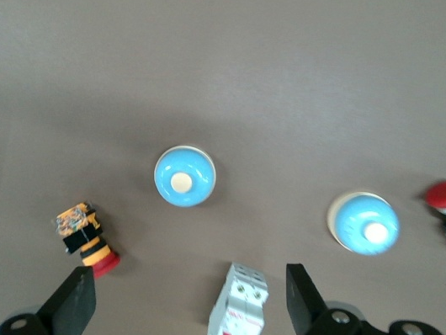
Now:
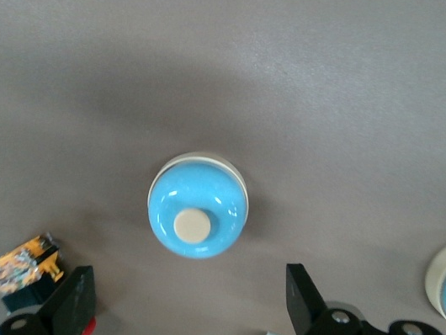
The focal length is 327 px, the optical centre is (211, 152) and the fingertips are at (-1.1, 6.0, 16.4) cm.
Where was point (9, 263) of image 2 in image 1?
[68, 215]
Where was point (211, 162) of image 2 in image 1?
[192, 149]
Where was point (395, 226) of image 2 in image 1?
[306, 185]
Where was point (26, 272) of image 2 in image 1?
[79, 221]
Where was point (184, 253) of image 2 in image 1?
[176, 203]
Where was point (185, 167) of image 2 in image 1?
[176, 151]
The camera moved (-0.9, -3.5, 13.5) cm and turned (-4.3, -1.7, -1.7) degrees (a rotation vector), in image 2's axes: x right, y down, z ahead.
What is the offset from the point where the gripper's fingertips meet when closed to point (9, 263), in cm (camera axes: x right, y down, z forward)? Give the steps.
Match in image 1: (68, 215)
Lens distortion: small
Corrected for the turn = (68, 215) rotated by (4.3, 1.7, 1.7) degrees = (80, 185)
Disparity in y = 185 - 263 = -78 px
Pixels from centre = 185 - 152 = 33 px
Depth = (focal length × move down - pixels from centre × move ahead) / disparity = (327 × (-3.5) - 33 × 13.5) / (-78) = (-1144.5 - 445.5) / (-78) = -1590 / (-78) = 20.4 cm
Right of the camera ≈ -12.8 cm
Down from the camera ≈ 7.0 cm
From the fingertips = (right, down, depth) - fingertips = (-12.8, 7.0, 20.4) - (-1.1, 6.0, 16.4) = (-11.7, 1.0, 4.0) cm
Between the fingers? no
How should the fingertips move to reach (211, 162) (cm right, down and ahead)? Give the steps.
Match in image 1: (192, 149)
Lens distortion: small
Corrected for the turn = (192, 149) rotated by (4.3, 1.7, 1.7) degrees = (202, 124)
Disparity in y = 124 - 162 = -38 px
Pixels from centre = 124 - 152 = -28 px
Depth = (focal length × move down - pixels from centre × move ahead) / disparity = (327 × (-3.5) - (-28) × 13.5) / (-38) = (-1144.5 - (-378)) / (-38) = -766.5 / (-38) = 20.2 cm
Right of the camera = (x - centre x) × depth / focal length = (211 - 211) × 20.2 / 327 = 0.0 cm
Down from the camera = (y - centre y) × depth / focal length = (162 - 152) × 20.2 / 327 = 0.6 cm
From the fingertips = (right, down, depth) - fingertips = (0.0, 0.6, 20.2) - (-1.1, 6.0, 16.4) = (1.1, -5.4, 3.8) cm
Between the fingers? no
